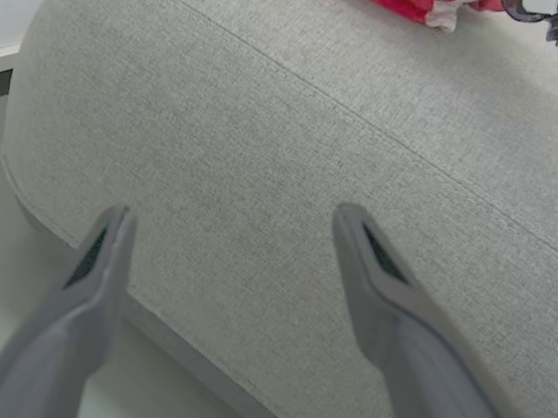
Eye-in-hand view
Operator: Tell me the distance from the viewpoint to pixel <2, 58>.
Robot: about 577 mm
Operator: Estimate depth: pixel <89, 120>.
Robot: about 319 mm
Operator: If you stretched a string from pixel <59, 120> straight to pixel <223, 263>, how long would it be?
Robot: about 156 mm
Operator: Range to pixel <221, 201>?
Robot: about 305 mm
